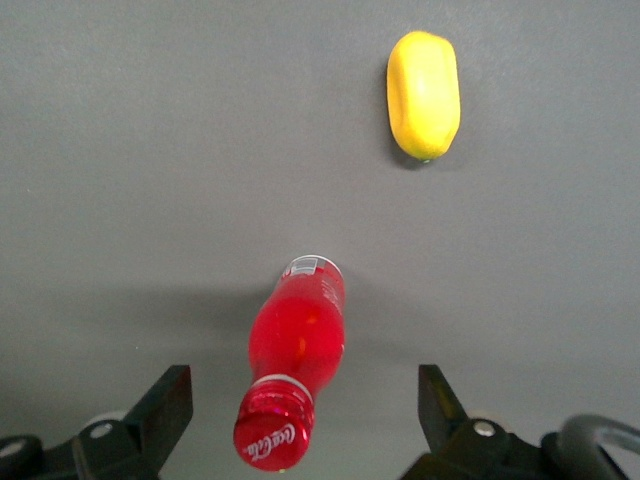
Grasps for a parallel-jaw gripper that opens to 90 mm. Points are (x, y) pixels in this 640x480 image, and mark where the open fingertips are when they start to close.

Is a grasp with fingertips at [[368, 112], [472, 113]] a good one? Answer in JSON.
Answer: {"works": true}

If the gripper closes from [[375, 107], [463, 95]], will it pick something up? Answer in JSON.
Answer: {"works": true}

